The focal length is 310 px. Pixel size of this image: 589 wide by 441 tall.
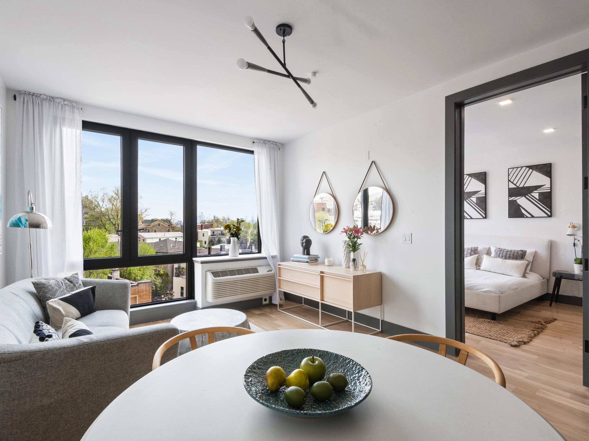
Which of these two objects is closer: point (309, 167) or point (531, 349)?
point (531, 349)

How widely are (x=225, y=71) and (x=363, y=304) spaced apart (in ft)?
8.70

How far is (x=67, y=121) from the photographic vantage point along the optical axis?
10.5 feet

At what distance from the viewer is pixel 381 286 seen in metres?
3.57

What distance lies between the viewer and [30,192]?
2.51 metres

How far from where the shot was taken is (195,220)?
4.31 m

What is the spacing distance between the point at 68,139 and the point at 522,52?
4228mm

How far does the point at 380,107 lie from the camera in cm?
359

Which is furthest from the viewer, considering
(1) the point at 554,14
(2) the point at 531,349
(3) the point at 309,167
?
(3) the point at 309,167

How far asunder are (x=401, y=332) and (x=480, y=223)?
3551mm

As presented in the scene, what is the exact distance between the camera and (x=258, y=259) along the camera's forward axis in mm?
4724

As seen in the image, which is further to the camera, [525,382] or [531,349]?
[531,349]

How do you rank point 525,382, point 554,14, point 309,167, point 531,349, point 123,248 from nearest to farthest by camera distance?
point 554,14 < point 525,382 < point 531,349 < point 123,248 < point 309,167

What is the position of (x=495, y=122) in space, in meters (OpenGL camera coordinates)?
(2.56, 1.25, -4.11)

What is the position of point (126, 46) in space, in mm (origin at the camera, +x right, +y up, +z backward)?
(-1241, 1286, -2262)

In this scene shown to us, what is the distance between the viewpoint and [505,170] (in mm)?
5489

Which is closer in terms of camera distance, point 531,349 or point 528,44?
point 528,44

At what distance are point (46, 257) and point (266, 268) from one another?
8.79 ft

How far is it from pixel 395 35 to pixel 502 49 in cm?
89

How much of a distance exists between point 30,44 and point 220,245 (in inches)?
119

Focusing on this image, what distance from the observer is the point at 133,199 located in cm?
379

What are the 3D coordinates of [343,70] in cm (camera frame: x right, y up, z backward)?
(42, 129, -271)

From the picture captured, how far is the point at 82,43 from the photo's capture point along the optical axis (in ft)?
7.27
